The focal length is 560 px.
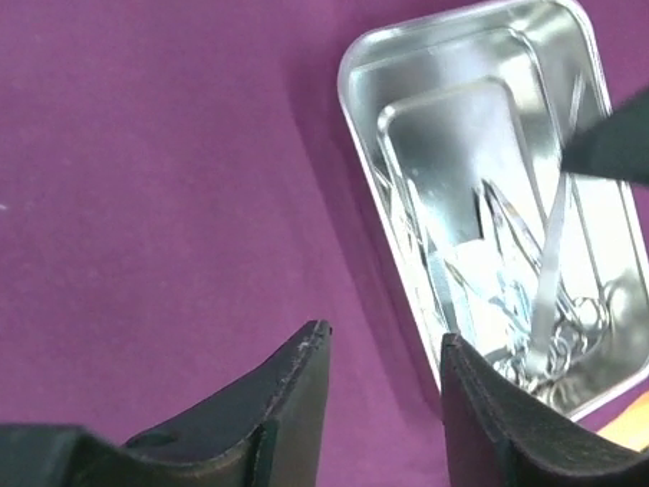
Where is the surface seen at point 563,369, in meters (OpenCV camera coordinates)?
(0.160, 0.085, 0.358)

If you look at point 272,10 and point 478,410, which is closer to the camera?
point 478,410

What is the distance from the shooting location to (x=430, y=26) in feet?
0.92

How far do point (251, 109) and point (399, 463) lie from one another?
0.22 meters

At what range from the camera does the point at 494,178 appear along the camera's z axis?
34.3cm

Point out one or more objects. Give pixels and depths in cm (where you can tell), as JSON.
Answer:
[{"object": "tray", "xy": [363, 49], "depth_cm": 27.1}, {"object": "slim metal forceps", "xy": [549, 272]}]

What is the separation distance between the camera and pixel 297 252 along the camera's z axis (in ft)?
1.02

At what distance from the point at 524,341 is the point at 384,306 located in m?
0.10

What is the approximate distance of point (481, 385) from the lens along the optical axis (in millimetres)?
98

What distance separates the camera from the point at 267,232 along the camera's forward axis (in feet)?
1.00

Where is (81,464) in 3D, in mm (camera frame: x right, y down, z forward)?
(-16, 15, 38)

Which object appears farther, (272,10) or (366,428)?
(366,428)

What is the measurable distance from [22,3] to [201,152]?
99 mm

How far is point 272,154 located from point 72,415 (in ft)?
0.53

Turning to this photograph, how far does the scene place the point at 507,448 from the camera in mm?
69

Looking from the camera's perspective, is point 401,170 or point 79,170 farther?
point 401,170

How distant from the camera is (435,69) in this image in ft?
1.08

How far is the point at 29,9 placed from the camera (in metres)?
0.27
